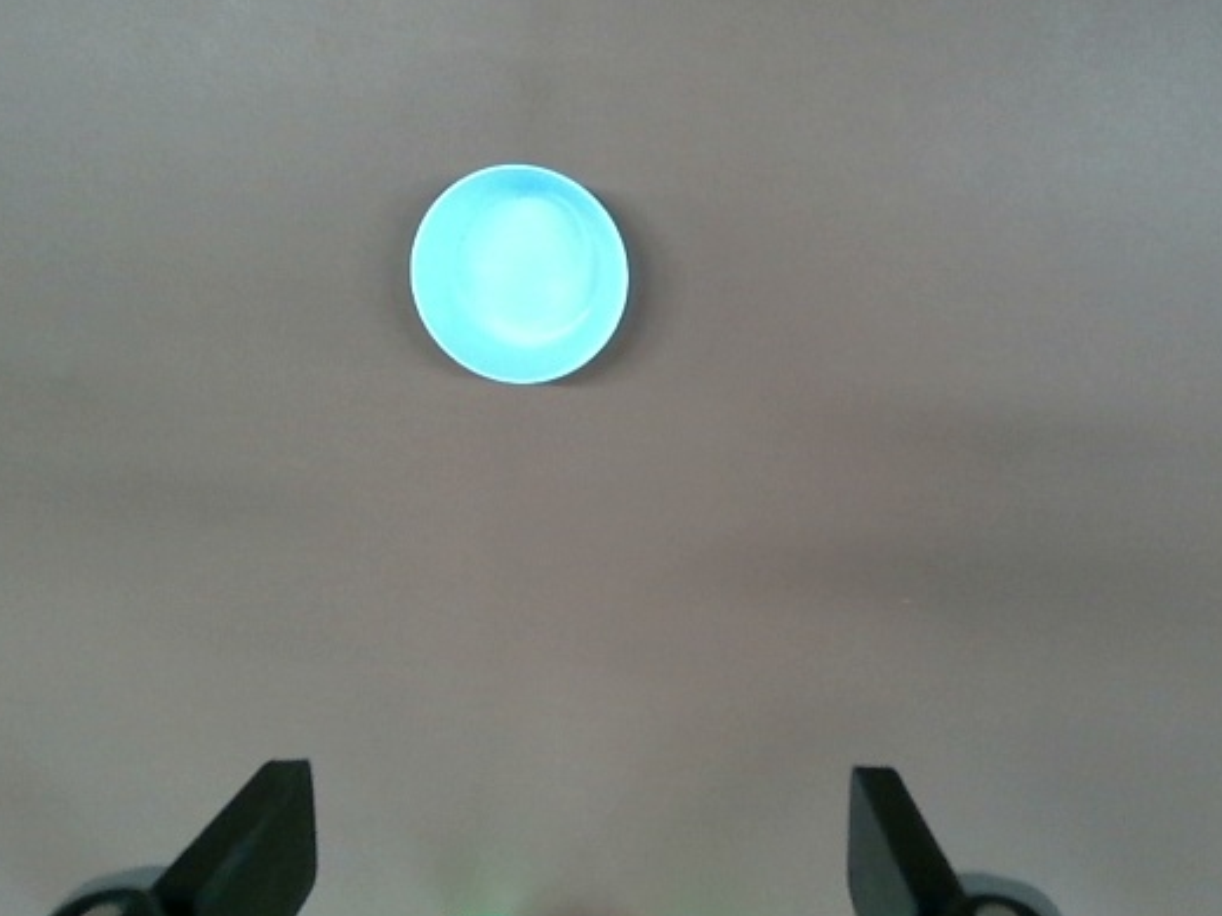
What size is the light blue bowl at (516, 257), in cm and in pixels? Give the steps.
Real span: about 12.1 cm
Opposite edges: (520, 166), (520, 382)
Apparent span = 382 - 166 = 216 px
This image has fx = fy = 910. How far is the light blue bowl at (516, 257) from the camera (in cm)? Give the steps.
Depth = focal length * real span / apparent span = 910 * 12.1 / 216 = 51.0 cm
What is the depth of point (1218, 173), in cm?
53.1
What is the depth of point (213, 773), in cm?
64.6
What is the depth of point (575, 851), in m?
0.669
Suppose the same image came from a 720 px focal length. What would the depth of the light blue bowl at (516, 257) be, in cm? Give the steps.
Depth = focal length * real span / apparent span = 720 * 12.1 / 216 = 40.3 cm
